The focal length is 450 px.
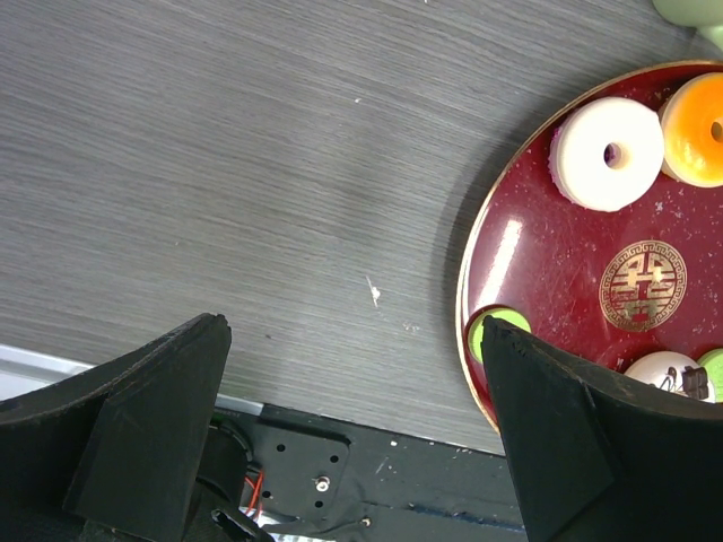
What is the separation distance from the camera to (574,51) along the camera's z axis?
285mm

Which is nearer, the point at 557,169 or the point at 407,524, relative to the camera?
the point at 557,169

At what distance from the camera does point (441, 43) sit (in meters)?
0.275

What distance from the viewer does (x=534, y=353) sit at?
0.351 ft

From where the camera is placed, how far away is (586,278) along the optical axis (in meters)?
0.318

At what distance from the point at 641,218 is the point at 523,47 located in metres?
0.145

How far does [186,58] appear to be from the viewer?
0.857ft

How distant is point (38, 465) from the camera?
61 mm

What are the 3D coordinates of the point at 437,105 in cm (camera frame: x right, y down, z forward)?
(4.8, -10.8, 28.4)

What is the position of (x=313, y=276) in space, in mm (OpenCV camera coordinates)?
(-33, 2, 300)

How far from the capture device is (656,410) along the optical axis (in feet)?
0.228

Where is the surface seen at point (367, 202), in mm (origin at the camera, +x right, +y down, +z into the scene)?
(3, -47, 293)

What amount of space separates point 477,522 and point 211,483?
22.5cm

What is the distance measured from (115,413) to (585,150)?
27.9 centimetres

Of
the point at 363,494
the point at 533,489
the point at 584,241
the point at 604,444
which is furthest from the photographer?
the point at 363,494

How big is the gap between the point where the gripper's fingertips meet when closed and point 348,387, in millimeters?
184

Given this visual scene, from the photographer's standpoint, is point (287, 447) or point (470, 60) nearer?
point (470, 60)

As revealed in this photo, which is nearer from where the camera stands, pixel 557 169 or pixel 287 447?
pixel 557 169

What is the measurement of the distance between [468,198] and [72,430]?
0.269 metres

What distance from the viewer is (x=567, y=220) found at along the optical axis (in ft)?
1.005

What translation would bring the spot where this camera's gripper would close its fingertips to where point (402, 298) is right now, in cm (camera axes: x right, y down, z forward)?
(3.1, -0.1, 16.1)

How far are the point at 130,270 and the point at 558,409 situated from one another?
0.273m

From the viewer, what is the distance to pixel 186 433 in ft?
0.373

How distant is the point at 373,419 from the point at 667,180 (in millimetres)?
270

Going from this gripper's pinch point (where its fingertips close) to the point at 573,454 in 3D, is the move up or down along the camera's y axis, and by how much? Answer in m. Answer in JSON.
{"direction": "down", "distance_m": 0.018}

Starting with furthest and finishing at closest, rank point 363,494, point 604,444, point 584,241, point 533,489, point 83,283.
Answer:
point 363,494, point 584,241, point 83,283, point 533,489, point 604,444

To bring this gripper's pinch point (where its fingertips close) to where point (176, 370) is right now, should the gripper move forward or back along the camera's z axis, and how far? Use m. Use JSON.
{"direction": "back", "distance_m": 0.042}
